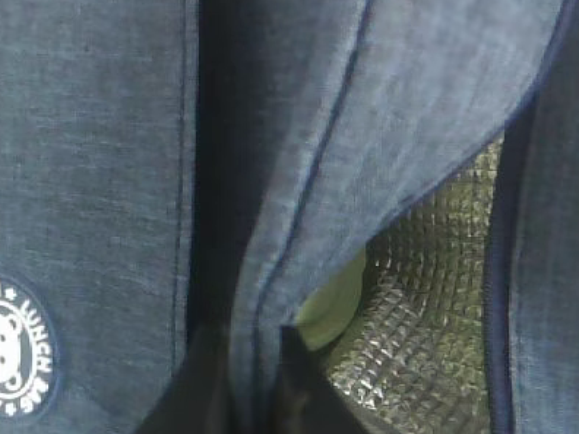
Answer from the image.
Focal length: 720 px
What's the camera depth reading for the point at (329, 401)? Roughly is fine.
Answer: ~9 centimetres
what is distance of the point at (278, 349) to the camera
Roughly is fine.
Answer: ~11 centimetres
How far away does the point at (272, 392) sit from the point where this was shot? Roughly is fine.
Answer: ~10 centimetres
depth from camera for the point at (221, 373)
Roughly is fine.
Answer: ~10 centimetres
